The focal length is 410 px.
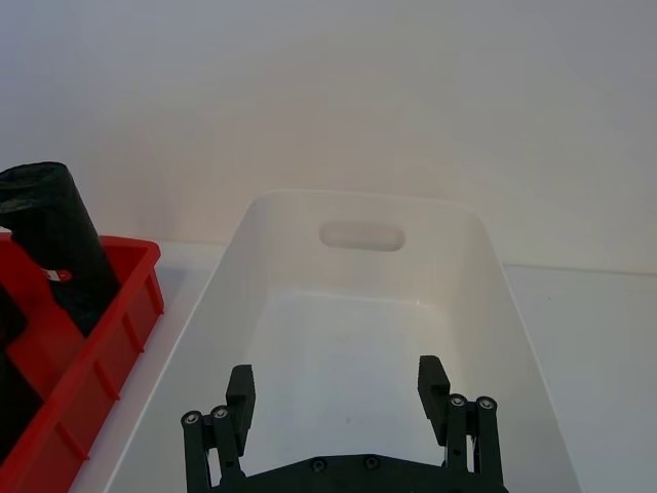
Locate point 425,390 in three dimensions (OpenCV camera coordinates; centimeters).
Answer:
(3.7, 5.4, 15.2)

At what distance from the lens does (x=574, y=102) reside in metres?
0.348

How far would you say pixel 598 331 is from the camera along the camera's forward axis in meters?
0.381

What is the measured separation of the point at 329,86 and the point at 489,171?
0.174m

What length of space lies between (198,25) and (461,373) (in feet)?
1.185

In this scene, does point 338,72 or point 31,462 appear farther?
point 338,72

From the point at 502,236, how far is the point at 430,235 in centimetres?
13.0

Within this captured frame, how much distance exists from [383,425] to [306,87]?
0.291 metres

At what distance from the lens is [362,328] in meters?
0.373

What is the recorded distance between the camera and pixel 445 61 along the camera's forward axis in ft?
1.113

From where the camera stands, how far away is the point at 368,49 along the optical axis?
0.340 metres

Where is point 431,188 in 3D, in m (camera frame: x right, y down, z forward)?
(0.107, -0.060, 0.412)

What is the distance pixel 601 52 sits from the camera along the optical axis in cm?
32.3

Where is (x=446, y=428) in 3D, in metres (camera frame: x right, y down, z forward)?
(0.040, 0.061, 0.134)

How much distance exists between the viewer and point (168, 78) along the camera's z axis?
37.1cm

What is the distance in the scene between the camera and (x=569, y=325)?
38.8cm

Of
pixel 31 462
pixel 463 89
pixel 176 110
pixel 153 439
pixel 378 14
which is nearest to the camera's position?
pixel 153 439

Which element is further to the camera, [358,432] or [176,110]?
[176,110]

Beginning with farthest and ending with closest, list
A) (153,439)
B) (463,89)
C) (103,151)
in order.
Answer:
1. (103,151)
2. (463,89)
3. (153,439)

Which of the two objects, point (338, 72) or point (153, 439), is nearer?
point (153, 439)

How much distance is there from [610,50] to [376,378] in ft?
1.066

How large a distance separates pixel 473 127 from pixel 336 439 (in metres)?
0.291

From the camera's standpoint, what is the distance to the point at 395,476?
107mm
